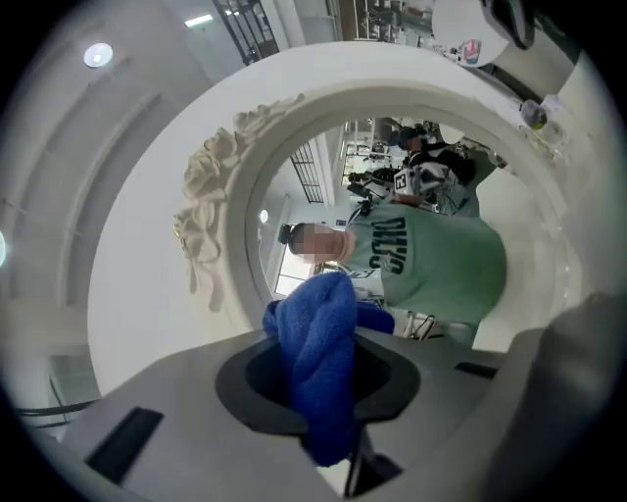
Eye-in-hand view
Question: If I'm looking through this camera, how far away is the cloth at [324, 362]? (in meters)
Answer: 0.068 m.

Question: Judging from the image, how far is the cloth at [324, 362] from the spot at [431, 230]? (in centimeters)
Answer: 58.2 cm.

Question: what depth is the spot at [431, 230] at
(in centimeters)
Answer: 44.7 cm.

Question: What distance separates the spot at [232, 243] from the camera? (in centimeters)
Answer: 12.7 cm.

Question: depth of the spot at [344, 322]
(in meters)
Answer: 0.077 m.

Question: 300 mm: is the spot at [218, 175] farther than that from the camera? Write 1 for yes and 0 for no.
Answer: 0

